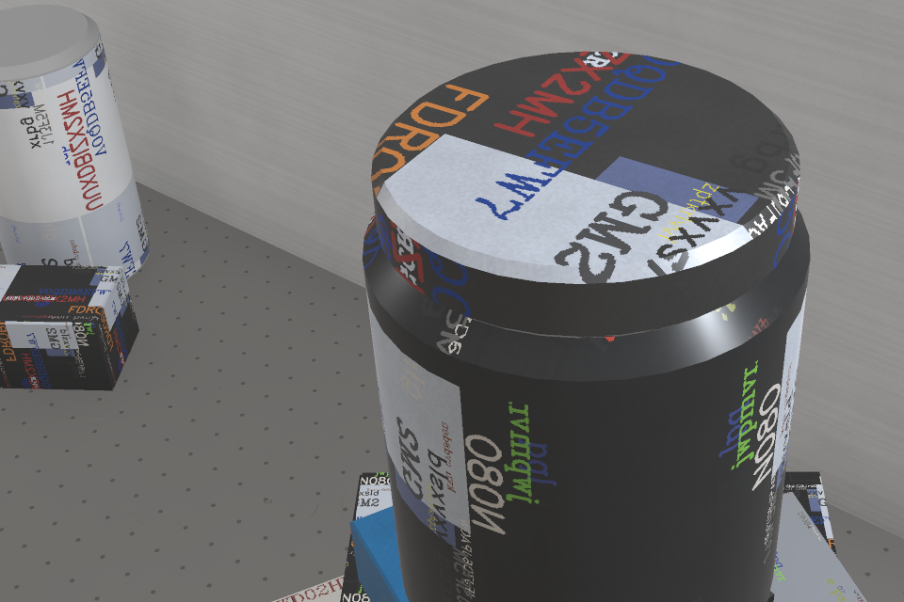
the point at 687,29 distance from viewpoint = 45.4 cm
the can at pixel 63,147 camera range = 60.3 cm
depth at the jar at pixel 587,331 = 23.4 cm
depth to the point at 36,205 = 61.6 cm
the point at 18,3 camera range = 71.8 cm
